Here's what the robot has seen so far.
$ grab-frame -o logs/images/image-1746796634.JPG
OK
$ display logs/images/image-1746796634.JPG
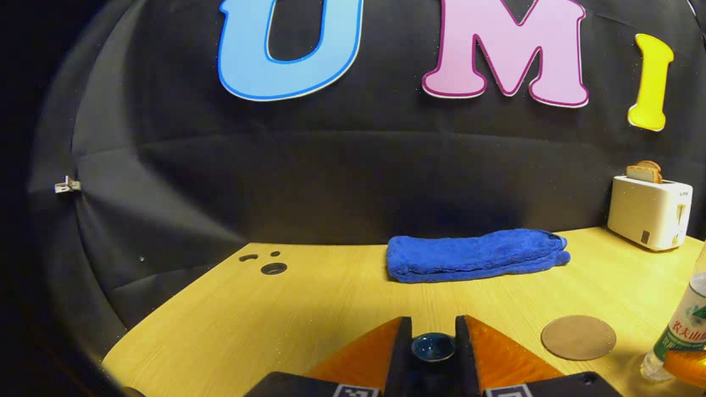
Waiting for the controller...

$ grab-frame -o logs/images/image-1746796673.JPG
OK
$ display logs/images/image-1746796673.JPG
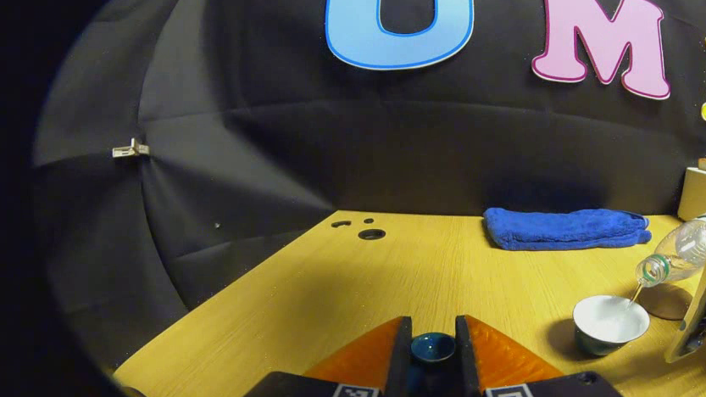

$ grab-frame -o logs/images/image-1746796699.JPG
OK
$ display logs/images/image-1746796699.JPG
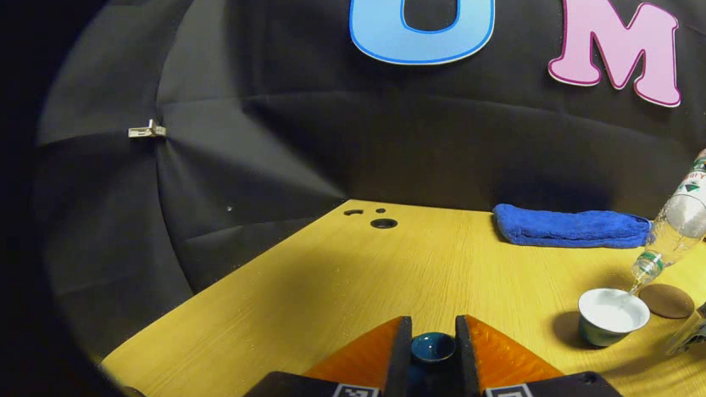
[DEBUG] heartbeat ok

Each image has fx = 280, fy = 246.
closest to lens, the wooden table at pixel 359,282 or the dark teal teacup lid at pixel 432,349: The dark teal teacup lid
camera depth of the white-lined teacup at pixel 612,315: 14.0 centimeters
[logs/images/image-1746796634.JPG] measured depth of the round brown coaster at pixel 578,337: 18.5 centimeters
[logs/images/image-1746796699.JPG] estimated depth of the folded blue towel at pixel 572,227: 39.0 centimeters
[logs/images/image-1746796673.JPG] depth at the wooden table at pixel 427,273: 36.5 centimeters
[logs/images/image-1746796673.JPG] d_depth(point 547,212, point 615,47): 23.8 centimeters
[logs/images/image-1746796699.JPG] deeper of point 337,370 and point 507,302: Point 507,302
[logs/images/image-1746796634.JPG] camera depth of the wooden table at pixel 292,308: 37.5 centimeters
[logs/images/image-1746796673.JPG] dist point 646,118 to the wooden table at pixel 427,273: 57.4 centimeters
